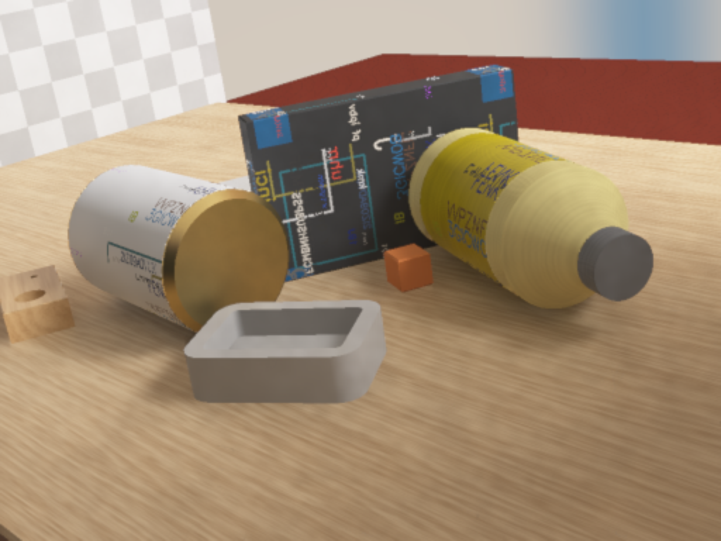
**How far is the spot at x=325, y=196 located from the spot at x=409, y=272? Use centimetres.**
6.8

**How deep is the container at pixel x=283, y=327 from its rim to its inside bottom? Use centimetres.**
1.4

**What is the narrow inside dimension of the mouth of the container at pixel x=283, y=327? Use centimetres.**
4.1

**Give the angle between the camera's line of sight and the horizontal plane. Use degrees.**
21

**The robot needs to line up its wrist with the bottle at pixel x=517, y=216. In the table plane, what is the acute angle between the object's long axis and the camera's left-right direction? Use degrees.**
69

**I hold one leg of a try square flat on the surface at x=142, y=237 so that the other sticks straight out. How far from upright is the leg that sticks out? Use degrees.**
57

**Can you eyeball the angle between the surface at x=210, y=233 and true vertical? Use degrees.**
0

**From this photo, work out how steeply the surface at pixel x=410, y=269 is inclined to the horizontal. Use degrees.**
90

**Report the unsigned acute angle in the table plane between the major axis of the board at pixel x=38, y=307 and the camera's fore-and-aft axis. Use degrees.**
20

